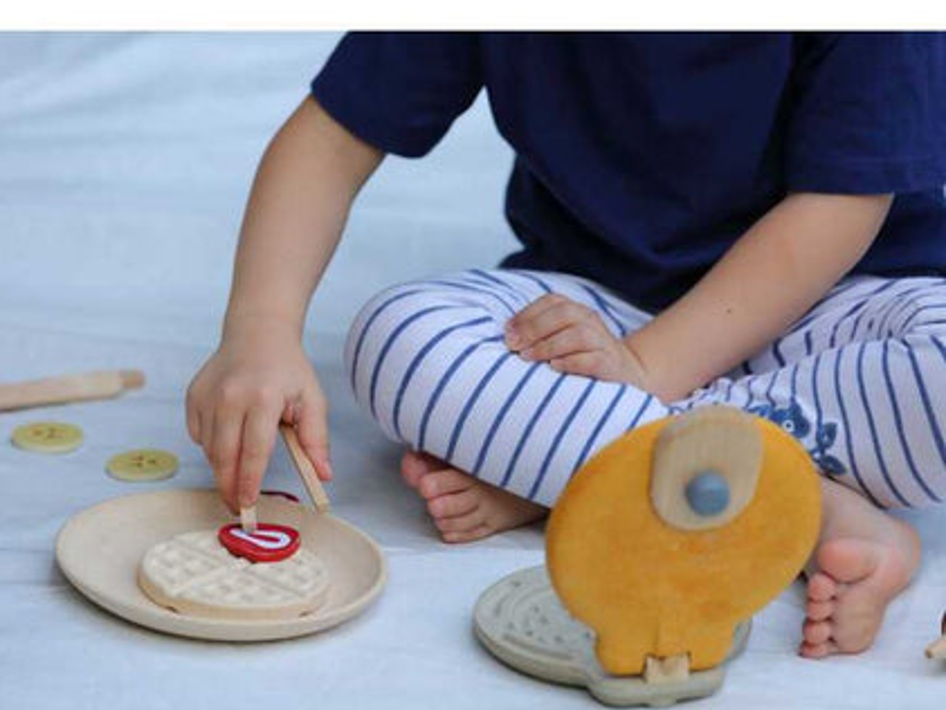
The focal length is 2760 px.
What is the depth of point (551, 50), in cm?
164.8
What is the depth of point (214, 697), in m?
1.344
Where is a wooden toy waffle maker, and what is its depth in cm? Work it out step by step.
Pixel: (659, 560)
Opposite edges: (515, 668), (798, 443)
Apparent size = √((798 - 515)² + (668 - 443)²) = 362 px
Actual size ≈ 17.0 cm
Distance = focal length · actual size / apparent size = 2760 · 17.0 / 362 = 129.6 cm
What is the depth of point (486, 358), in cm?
150.8
